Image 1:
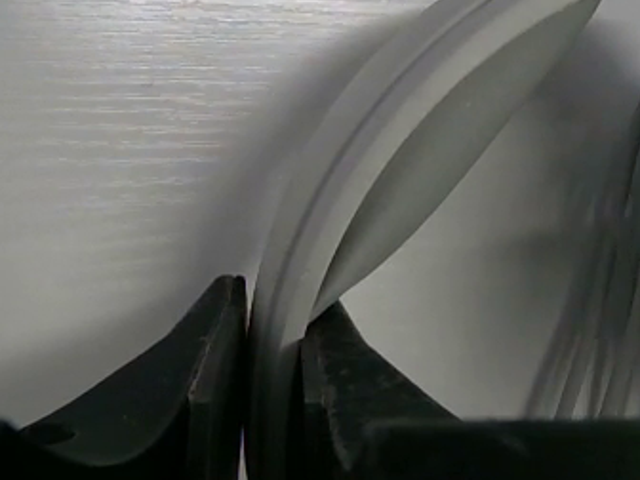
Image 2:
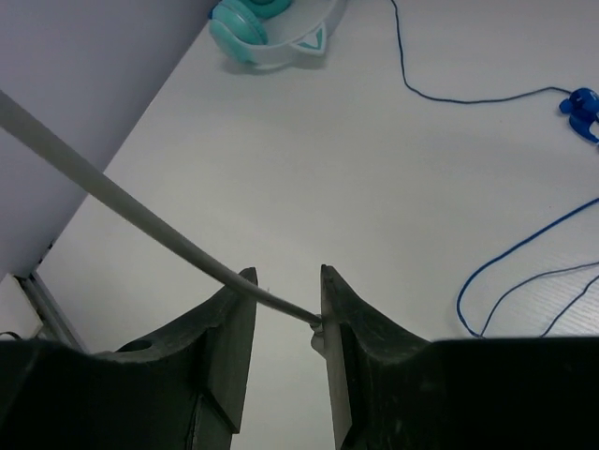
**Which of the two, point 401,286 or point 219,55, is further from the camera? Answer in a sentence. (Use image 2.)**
Of point 401,286 and point 219,55, the one sitting further away is point 219,55.

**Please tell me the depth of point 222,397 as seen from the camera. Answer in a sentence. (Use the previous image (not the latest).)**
Along the camera's viewing axis, point 222,397 is 101mm out.

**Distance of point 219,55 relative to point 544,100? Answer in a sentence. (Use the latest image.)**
A string stretched from point 544,100 to point 219,55 would measure 472mm.

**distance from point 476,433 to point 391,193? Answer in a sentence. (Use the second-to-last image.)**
As the crow flies, point 476,433 to point 391,193 is 88mm.

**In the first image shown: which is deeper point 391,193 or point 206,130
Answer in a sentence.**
For point 391,193 versus point 206,130, the deeper object is point 206,130.

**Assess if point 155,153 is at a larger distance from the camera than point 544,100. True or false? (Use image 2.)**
True

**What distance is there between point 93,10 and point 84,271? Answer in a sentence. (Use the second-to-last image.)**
Point 93,10 and point 84,271 sit about 53mm from each other.

